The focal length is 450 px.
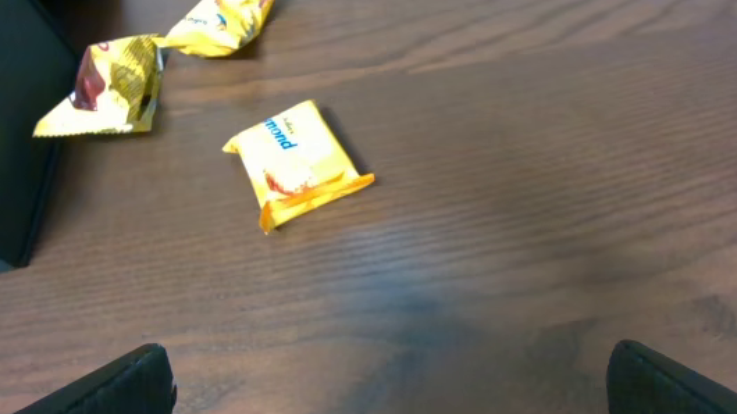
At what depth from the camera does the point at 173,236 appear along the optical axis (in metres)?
0.245

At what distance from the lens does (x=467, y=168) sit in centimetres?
24.7

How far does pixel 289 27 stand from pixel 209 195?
156 millimetres

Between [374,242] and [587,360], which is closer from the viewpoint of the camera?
[587,360]

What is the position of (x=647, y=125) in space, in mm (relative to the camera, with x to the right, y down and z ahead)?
(157, -46, 249)

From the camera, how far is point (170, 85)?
0.318 m

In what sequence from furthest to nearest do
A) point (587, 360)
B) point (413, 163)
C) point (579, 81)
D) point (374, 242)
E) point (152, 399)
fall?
point (579, 81), point (413, 163), point (374, 242), point (587, 360), point (152, 399)

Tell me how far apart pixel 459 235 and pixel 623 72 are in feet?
0.516

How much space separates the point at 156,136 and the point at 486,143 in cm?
20.5

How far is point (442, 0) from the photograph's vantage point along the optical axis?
33.9cm

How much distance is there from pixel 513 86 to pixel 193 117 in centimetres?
20.5

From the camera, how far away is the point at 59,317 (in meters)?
0.225

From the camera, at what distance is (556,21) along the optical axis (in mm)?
310

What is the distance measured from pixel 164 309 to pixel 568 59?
278 mm

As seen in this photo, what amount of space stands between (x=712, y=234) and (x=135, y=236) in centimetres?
29.3

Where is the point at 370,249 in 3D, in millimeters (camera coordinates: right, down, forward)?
(1, 21, 226)

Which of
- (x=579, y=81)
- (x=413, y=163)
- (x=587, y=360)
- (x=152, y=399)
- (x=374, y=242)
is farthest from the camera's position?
(x=579, y=81)

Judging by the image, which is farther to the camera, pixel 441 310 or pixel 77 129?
pixel 77 129

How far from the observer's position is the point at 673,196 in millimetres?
222

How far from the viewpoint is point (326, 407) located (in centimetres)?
18.6

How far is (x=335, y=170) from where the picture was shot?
0.757 feet

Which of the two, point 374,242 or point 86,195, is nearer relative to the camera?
point 374,242

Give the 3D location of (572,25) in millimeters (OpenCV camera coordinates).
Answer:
(140, -125, 306)
